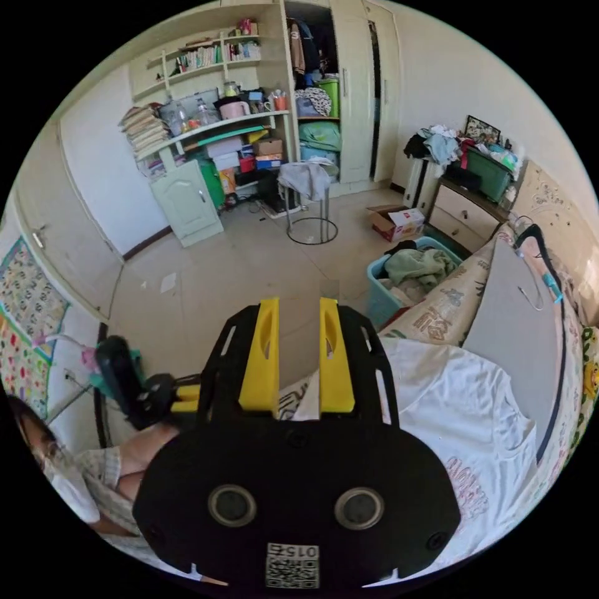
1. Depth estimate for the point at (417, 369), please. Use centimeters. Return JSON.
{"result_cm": 21.0}
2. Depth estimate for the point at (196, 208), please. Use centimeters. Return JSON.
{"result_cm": 110.8}
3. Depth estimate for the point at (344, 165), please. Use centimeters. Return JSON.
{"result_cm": 132.2}
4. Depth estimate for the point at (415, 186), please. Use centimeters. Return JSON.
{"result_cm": 106.8}
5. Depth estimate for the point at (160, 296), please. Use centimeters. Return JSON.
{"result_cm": 105.9}
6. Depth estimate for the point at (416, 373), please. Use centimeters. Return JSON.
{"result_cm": 20.6}
